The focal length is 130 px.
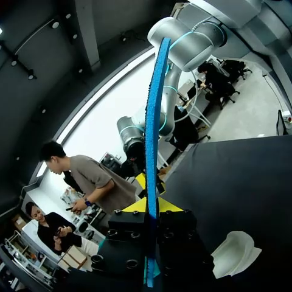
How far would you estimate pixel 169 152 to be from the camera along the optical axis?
10.663 feet

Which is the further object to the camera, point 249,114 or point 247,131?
point 249,114

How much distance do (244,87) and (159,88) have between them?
12.024ft

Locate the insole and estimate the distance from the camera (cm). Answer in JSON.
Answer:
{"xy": [152, 140], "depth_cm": 8.4}

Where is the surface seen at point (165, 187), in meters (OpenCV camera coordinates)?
(0.133, 0.279, 0.836)

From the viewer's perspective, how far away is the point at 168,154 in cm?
324.5

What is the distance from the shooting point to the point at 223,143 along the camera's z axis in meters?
0.600

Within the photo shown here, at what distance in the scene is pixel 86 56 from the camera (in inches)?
77.70

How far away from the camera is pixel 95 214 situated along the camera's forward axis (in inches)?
99.75

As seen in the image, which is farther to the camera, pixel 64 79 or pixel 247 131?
pixel 64 79

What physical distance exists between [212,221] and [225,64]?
168.56 inches

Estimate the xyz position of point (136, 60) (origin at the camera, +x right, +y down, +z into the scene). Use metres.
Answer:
(-0.286, -2.303, 2.943)

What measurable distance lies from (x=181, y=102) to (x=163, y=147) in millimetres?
1310

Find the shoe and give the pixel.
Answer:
(236,251)

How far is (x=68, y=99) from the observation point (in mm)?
2577

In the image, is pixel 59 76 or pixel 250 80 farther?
pixel 250 80

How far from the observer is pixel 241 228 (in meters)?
0.225

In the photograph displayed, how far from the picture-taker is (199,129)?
3.282m

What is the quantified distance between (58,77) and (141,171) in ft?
9.848
